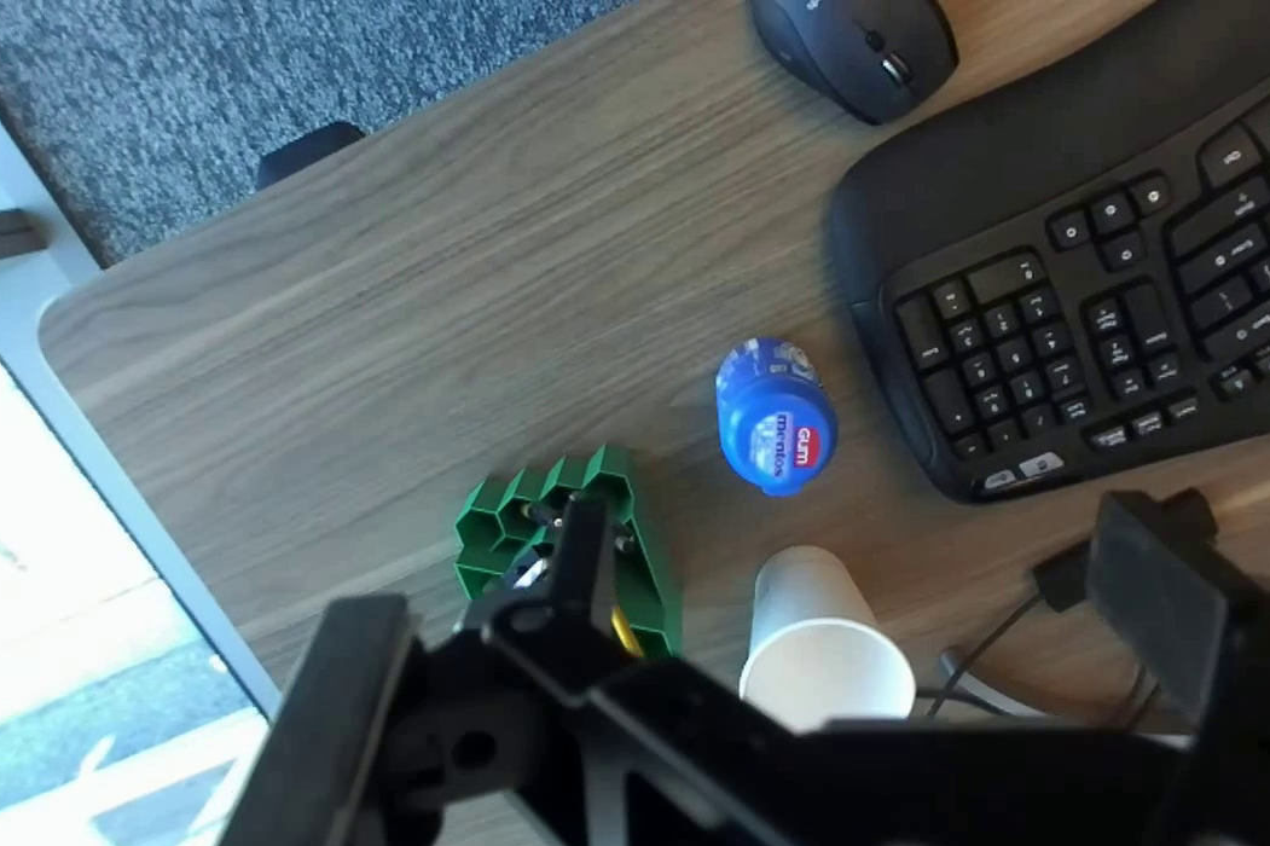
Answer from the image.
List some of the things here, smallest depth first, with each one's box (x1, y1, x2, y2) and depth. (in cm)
- black computer mouse: [749, 0, 958, 124], 42.1 cm
- white cup: [740, 546, 916, 732], 47.7 cm
- green pen holder: [454, 445, 682, 659], 51.9 cm

